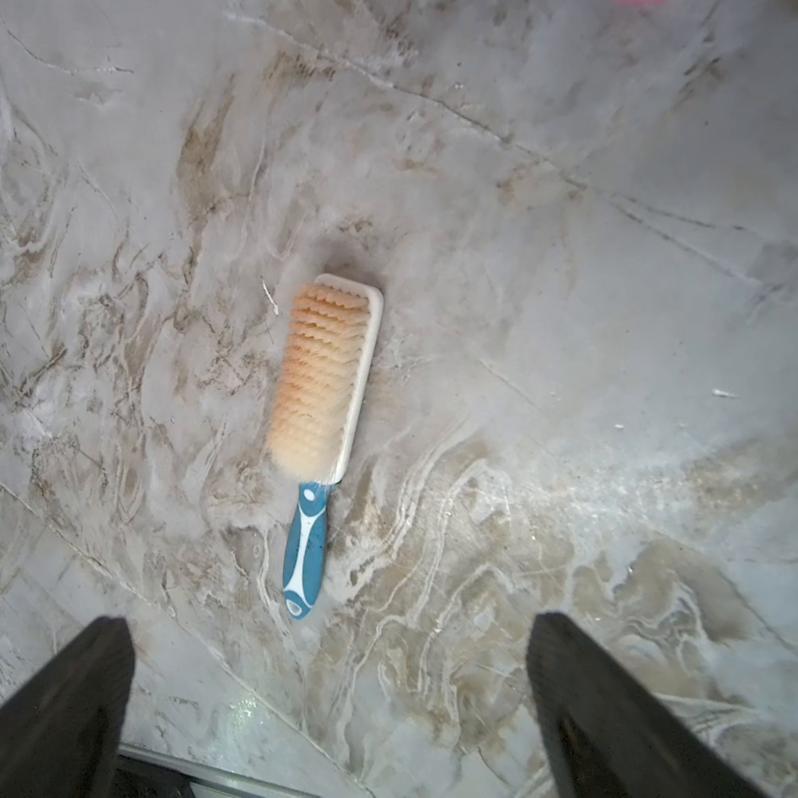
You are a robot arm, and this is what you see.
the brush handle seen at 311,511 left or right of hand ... left
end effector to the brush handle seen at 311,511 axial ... 131 mm
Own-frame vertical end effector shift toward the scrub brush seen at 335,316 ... up
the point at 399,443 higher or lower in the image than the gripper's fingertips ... higher
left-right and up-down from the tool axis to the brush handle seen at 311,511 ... left 13 mm, down 90 mm
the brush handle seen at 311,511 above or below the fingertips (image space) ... above
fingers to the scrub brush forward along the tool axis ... 121 mm
